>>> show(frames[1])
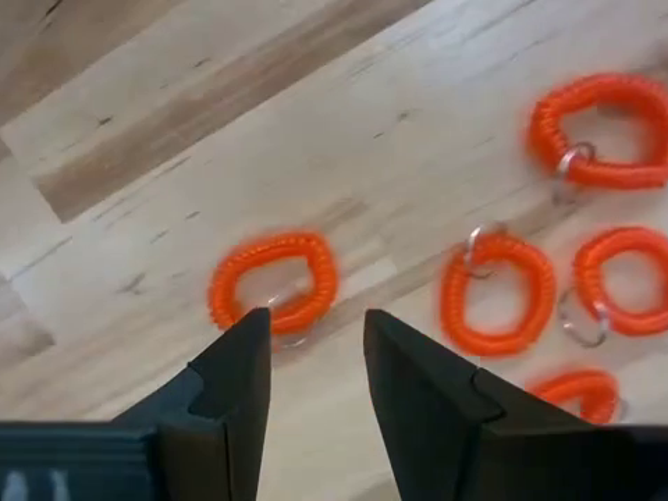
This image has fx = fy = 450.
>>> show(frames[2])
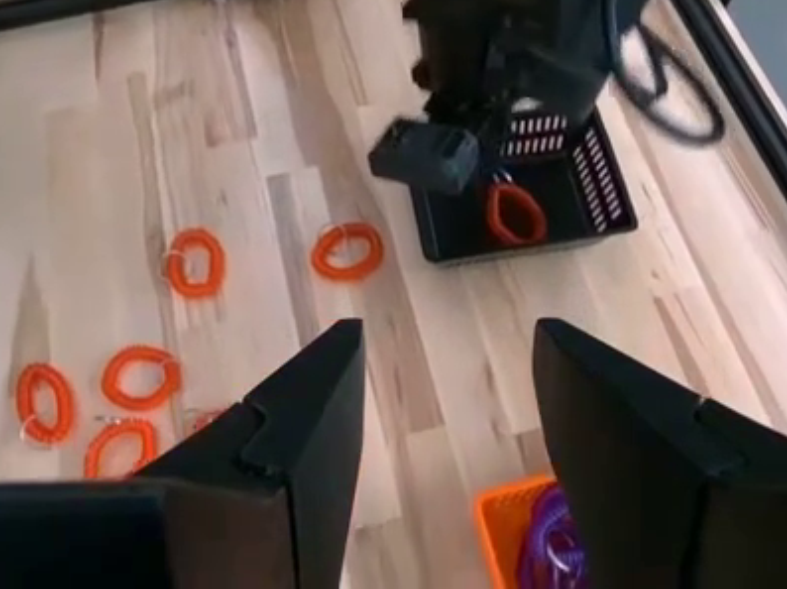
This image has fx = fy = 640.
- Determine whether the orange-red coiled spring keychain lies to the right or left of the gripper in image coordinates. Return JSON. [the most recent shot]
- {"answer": "left"}
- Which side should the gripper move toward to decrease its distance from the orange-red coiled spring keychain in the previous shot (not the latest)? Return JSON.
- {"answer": "right"}
